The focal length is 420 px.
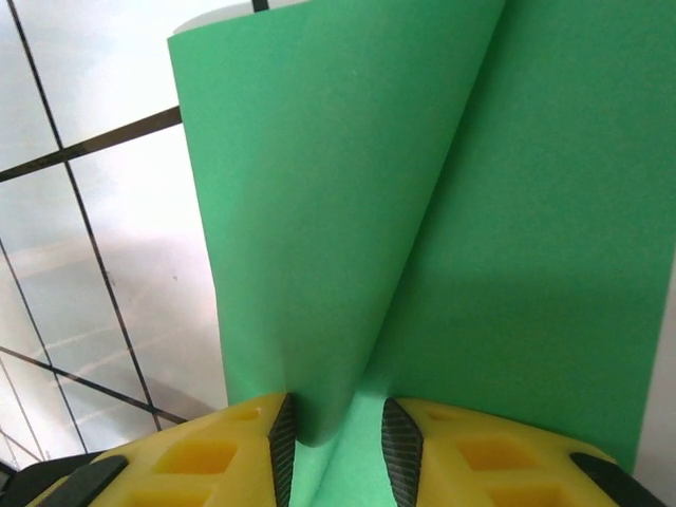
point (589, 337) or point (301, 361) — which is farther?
point (301, 361)

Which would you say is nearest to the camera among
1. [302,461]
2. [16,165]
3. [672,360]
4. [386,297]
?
[672,360]

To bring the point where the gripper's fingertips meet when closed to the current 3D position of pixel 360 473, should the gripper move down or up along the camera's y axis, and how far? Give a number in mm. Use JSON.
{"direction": "down", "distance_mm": 18}

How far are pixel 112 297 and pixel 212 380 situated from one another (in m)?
0.054

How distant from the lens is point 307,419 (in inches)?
3.81

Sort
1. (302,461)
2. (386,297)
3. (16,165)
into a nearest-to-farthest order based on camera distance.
(386,297) → (302,461) → (16,165)

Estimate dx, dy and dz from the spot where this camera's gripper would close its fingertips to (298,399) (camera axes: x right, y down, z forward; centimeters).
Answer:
(-1.1, -0.2, 0.3)

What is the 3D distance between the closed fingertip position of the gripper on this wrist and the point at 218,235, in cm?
5.1

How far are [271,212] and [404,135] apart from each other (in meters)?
0.033

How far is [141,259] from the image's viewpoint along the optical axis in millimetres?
131

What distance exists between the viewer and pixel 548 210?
0.060 m

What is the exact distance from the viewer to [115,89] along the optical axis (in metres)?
0.110

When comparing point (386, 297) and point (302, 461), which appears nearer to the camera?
point (386, 297)

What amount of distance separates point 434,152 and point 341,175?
16mm

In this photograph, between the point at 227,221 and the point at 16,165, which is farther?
the point at 16,165

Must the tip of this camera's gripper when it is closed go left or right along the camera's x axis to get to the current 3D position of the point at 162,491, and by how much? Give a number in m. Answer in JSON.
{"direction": "left", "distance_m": 0.027}

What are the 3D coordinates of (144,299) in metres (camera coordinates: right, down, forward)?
(-0.065, 0.014, 0.139)

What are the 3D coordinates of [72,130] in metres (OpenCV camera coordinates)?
(-0.083, -0.040, 0.130)

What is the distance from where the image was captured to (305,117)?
0.238 feet

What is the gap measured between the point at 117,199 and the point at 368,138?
95 millimetres

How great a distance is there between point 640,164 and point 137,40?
0.106 meters

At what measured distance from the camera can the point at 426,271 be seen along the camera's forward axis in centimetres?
7.4

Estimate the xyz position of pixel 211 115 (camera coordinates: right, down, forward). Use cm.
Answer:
(-2.7, -3.1, 8.9)

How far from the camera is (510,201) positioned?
0.204 ft

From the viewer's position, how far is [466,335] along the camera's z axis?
2.94 inches

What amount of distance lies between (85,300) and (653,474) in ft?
0.603

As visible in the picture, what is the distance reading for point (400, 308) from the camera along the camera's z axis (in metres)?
0.080
